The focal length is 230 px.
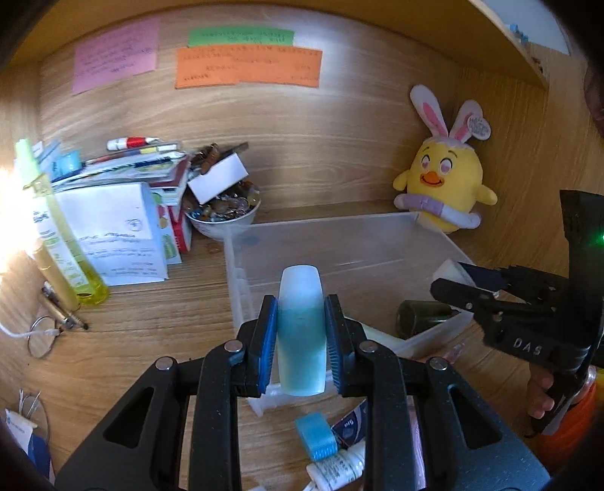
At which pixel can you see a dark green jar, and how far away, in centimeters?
(419, 317), 19.2 centimeters

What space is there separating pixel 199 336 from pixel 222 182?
0.180m

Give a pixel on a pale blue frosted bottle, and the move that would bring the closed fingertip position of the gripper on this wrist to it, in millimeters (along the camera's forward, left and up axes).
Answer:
(301, 325), offset (-22, 0, -4)

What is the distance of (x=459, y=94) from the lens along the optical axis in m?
0.332

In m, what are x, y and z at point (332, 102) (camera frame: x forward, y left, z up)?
(0.314, -0.047, 0.223)

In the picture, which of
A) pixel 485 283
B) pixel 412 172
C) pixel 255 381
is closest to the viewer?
pixel 255 381

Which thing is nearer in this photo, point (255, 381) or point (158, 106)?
point (255, 381)

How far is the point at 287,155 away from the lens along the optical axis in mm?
349

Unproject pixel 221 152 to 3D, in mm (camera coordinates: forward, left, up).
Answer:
(266, 103, 117)

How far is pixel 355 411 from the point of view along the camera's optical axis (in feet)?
0.508

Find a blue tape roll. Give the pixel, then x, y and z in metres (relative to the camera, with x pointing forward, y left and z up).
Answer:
[315,434], at (0.118, -0.009, -0.126)

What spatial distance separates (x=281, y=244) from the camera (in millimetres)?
249

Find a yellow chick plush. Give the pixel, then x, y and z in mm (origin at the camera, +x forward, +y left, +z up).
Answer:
[446, 181], at (321, -235, 105)

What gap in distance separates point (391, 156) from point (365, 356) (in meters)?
0.425

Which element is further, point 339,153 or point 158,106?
point 339,153

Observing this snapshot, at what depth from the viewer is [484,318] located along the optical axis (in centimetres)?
11.1

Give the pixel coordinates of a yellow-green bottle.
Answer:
(64, 234)

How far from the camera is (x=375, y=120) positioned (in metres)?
0.351

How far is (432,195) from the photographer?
1.107 feet

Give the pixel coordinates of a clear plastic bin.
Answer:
(340, 234)

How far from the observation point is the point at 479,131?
301 millimetres

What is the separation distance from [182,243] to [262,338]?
232 mm

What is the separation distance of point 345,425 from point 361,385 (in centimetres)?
12.9
